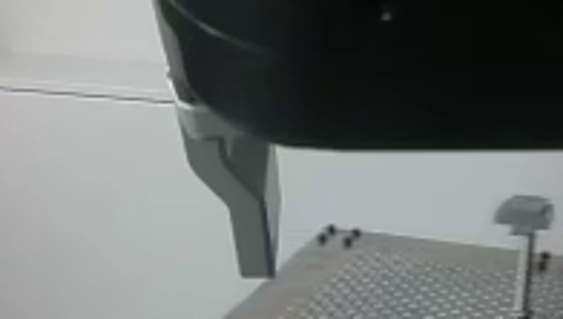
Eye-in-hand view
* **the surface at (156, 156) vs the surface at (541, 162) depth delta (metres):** 0.28
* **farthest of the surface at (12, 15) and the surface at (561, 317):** surface at (12, 15)
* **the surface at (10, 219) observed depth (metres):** 1.81
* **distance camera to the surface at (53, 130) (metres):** 1.70
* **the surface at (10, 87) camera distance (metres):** 1.71
